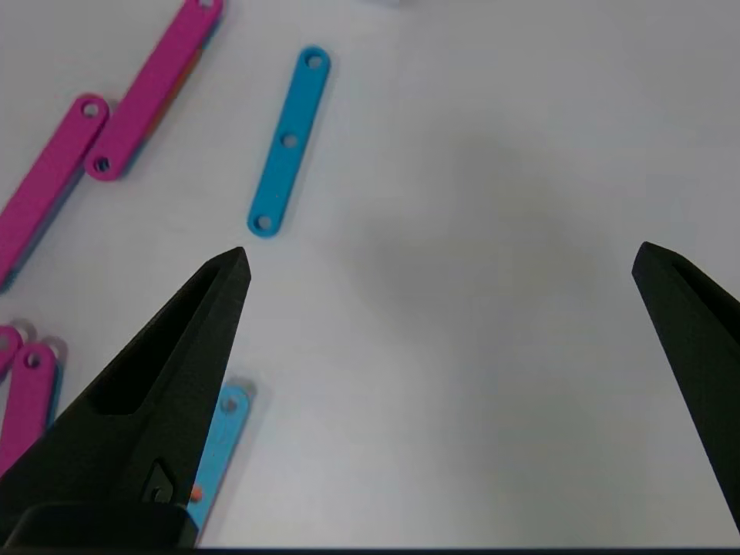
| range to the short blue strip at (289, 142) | 0.299 m. |
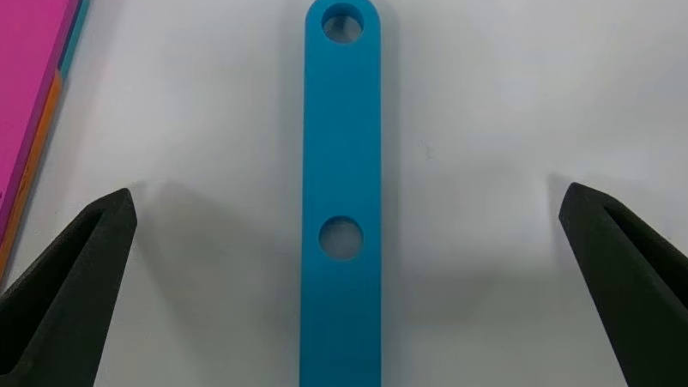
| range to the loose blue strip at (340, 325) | 0.123 m. |
